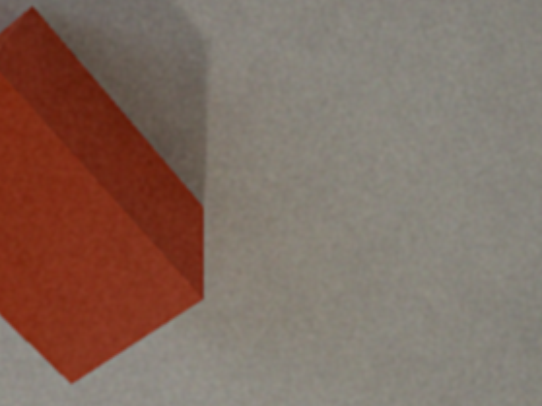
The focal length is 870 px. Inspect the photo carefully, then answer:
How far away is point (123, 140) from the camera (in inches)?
7.88

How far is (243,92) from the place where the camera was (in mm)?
213

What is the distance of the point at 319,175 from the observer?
0.735 feet

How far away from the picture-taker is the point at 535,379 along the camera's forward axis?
0.257m

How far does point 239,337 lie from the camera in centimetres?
24.4

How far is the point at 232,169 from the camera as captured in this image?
22.2 cm

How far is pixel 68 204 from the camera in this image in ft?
0.569

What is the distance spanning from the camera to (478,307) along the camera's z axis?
24.5 centimetres
